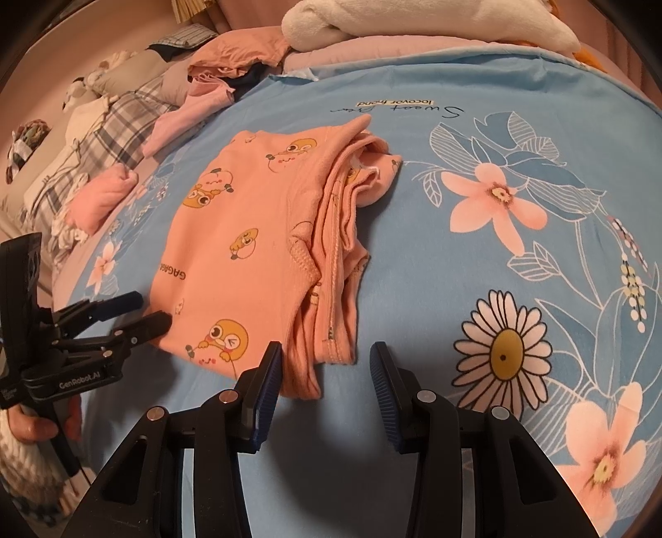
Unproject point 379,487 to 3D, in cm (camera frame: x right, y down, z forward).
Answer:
(2.2, 9.3, 8.8)

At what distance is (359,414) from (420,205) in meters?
0.137

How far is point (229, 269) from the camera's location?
0.156 m

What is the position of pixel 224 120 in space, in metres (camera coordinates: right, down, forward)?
(-0.219, -0.338, 0.411)

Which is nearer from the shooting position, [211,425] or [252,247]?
[211,425]

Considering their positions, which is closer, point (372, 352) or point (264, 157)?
point (372, 352)

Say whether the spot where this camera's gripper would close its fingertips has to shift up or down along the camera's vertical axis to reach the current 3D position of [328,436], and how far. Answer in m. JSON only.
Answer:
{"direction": "down", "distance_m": 0.037}

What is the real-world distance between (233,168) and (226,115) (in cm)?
35.2

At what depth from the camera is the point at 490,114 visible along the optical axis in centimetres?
20.4

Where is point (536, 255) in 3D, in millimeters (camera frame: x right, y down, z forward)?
(126, -18, 119)

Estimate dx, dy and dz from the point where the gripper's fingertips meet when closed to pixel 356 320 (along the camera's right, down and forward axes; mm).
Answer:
(12, -18, 4)

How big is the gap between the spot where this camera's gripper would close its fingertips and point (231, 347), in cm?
5.7

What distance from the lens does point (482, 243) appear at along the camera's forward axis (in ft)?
0.445

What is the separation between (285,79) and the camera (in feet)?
1.293

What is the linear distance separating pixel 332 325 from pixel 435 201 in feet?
0.379

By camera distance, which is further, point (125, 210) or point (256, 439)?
point (125, 210)

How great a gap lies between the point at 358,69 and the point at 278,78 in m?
0.203

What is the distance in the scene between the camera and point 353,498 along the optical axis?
8.8 centimetres

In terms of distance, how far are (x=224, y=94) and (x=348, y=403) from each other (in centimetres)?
60.2

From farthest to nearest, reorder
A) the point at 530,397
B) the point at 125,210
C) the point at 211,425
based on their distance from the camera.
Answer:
the point at 125,210 > the point at 530,397 > the point at 211,425

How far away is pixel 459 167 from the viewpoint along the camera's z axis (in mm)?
174

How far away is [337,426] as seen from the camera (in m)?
0.109

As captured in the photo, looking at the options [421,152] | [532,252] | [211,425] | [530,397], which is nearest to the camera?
[211,425]

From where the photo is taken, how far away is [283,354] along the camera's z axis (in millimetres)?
116

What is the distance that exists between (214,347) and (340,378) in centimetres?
7.5

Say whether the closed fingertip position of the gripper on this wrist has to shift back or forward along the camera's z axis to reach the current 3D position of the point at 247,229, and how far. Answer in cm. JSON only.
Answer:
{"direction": "forward", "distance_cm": 3.7}

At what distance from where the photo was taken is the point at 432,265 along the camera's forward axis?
139 mm
